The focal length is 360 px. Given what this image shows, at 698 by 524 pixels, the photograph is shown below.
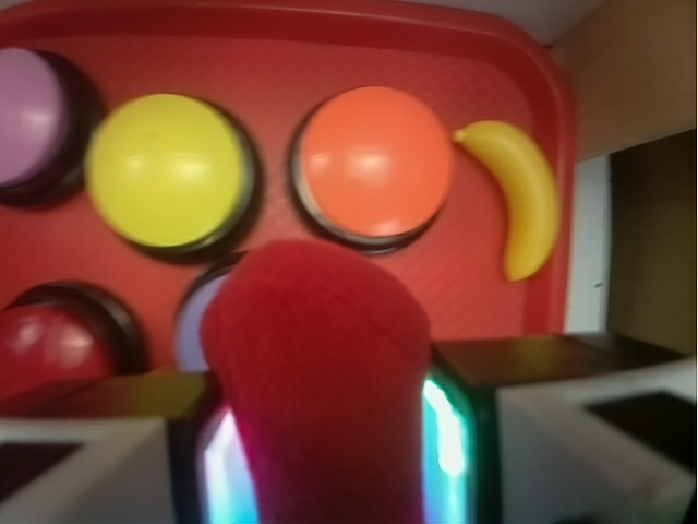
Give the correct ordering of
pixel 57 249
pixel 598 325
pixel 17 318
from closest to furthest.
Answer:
pixel 17 318
pixel 57 249
pixel 598 325

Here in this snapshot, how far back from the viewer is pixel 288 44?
190mm

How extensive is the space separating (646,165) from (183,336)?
11.27 inches

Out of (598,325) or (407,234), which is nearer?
(407,234)

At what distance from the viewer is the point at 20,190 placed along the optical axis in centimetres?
16.5

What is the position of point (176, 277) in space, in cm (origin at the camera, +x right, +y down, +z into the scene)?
(-8.3, 0.6, 19.0)

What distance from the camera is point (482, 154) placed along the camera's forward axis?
0.194 metres

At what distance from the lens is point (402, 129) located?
161mm

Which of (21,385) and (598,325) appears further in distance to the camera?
(598,325)

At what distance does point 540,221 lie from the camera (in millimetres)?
181

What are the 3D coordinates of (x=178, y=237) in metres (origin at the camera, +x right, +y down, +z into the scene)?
(-0.068, -0.013, 0.159)

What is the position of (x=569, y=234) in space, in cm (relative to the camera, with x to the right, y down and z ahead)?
(13.1, -1.8, 19.1)

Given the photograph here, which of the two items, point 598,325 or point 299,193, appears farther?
point 598,325

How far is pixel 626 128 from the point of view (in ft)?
0.544

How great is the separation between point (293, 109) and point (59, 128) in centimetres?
11.6

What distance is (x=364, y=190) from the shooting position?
162 millimetres

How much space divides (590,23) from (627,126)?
0.061 metres

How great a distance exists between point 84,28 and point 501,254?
26.2cm

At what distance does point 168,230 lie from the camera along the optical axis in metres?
0.157

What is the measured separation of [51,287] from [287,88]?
15.7 centimetres

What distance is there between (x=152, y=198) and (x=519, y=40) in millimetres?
205

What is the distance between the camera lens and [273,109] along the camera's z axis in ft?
0.625

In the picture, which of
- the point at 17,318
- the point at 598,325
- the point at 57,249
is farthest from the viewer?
the point at 598,325
